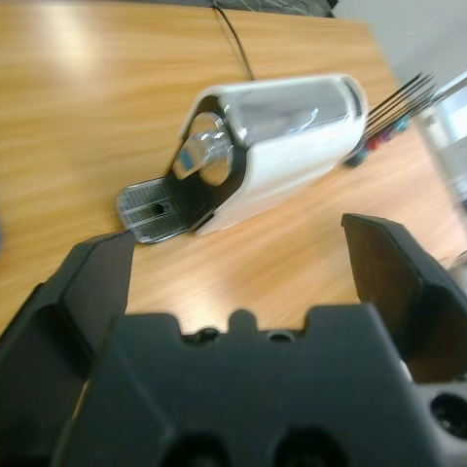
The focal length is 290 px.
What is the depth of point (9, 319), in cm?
31.0
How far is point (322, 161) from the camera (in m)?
0.342
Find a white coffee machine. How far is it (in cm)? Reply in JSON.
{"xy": [261, 138], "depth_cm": 25.8}
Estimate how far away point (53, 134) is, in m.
0.377
